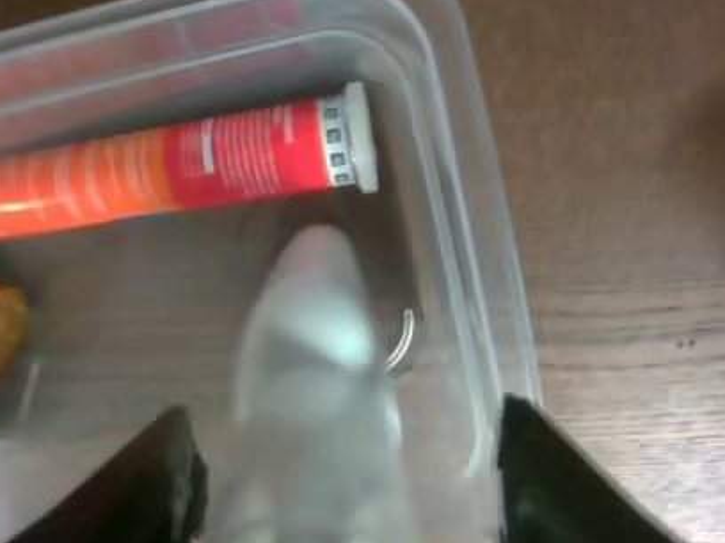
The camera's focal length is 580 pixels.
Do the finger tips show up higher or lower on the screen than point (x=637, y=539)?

Higher

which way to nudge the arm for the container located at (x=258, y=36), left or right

left

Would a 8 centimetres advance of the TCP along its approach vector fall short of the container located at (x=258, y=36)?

Yep

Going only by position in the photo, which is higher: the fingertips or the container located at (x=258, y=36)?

The container located at (x=258, y=36)

